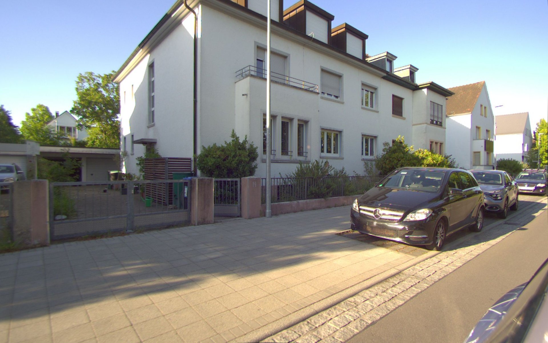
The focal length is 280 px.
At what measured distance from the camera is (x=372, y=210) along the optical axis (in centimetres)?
579

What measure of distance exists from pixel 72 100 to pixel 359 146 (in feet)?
108

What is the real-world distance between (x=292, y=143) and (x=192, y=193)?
593cm

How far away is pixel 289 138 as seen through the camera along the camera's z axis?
39.8 ft

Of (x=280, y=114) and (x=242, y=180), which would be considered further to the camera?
(x=280, y=114)

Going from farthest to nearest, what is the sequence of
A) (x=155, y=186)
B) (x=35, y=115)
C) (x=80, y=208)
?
(x=35, y=115), (x=155, y=186), (x=80, y=208)

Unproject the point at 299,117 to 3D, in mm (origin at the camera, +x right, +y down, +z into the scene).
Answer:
(1254, -2089, 12207)

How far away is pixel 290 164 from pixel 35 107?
303 ft

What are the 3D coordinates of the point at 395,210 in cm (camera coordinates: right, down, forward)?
(240, 79, 545)

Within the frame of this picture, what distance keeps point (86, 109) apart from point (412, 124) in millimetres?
31656

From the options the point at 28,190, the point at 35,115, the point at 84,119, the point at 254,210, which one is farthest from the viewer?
the point at 35,115

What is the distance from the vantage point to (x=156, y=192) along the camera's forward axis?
41.0 feet

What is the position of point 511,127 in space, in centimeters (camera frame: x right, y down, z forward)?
(4351, -708, 5109)

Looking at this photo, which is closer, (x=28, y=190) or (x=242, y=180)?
(x=28, y=190)

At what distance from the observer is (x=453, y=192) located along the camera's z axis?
233 inches

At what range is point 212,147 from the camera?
375 inches

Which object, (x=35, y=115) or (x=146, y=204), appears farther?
(x=35, y=115)

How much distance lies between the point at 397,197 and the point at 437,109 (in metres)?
19.9

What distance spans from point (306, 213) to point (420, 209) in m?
3.65

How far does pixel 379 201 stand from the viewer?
570 centimetres

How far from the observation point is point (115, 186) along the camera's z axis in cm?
1780

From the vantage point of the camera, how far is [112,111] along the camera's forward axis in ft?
105

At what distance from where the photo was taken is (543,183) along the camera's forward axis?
54.4 ft
